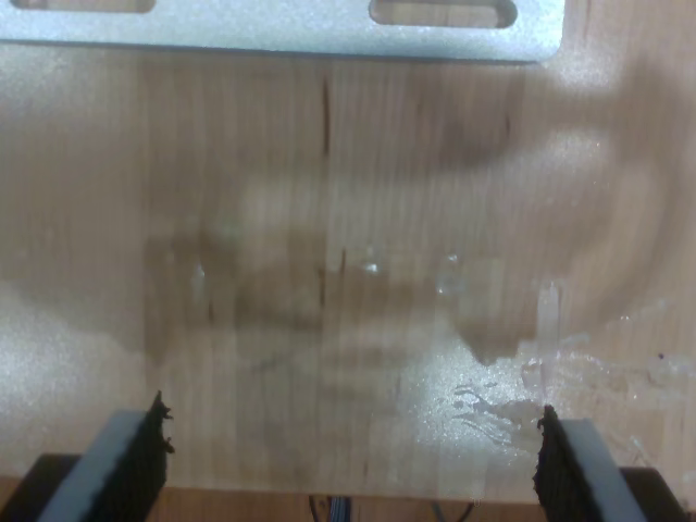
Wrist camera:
From the surface at (x=103, y=65) to the slotted metal bar at (x=282, y=33) it is 4.3cm.
Along the camera's viewing axis, the surface at (x=232, y=237) is 17.0cm out.
The slotted metal bar at (x=282, y=33) has a depth from the camera of 15.3cm.
Looking through the camera, the surface at (x=103, y=65) is about 15.8cm away.
The estimated distance from the surface at (x=413, y=218) to the surface at (x=372, y=250) is 1.4cm.
A straight line from the surface at (x=516, y=164) to the surface at (x=278, y=322) would be 7.4cm long.
The surface at (x=278, y=322) appears at a camera distance of 17.7cm.
